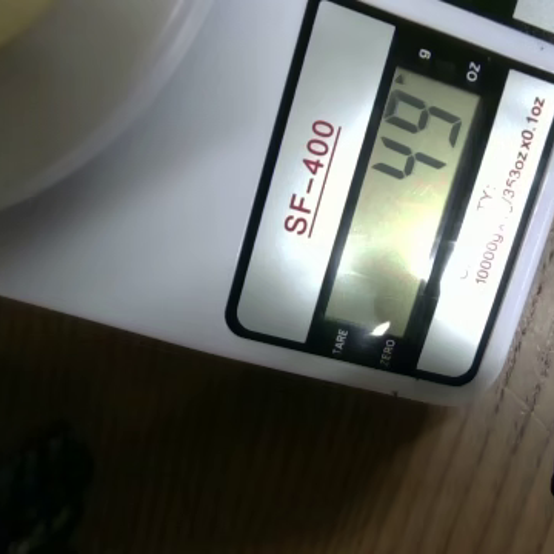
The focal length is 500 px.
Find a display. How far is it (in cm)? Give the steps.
Location: (428, 114)
Endpoints: (368, 328), (438, 82)
Size in pixels = √((438 − 368)² + (328 − 82)²) = 256 px
Actual size ≈ 5.1 cm
Depth = focal length × actual size / size in pixels = 500 × 5.1 / 256 = 10.0 cm
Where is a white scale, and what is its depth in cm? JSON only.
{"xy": [299, 231], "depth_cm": 9.9}
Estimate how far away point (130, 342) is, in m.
0.123
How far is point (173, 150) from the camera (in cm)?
9.4
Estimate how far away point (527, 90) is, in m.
0.101
